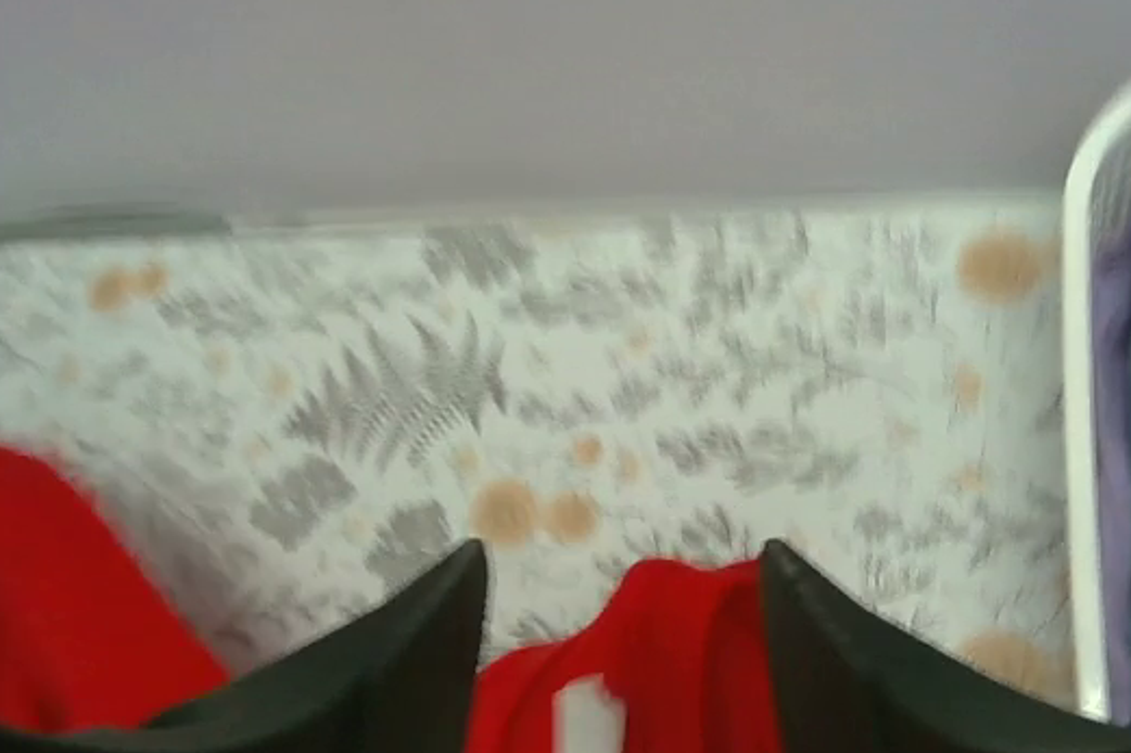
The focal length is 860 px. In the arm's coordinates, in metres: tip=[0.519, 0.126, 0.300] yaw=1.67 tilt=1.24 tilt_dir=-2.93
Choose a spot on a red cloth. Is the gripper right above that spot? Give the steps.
Red cloth: pixel (57, 634)
Spot straight below the gripper: (810, 684)
Offset right in the picture ≈ -0.354 m
Offset up in the picture ≈ 0.023 m
Picture right, in the arm's axes = (cos(yaw), sin(yaw)) = (cos(1.67), sin(1.67)) = (-0.099, 0.995)
Picture up, in the arm's axes = (-sin(yaw), cos(yaw)) = (-0.995, -0.099)
Move = offset right × picture right + offset up × picture up = -0.354 × (-0.099, 0.995) + 0.023 × (-0.995, -0.099) = (0.012, -0.355) m
Target = tip + move = (0.519, 0.126) + (0.012, -0.355) = (0.531, -0.229) m
Distance to move = √(0.012² + (-0.355)²) = 0.355 m
Lined up (within 0.02 m)? 0.355 ≥ 0.02, so no
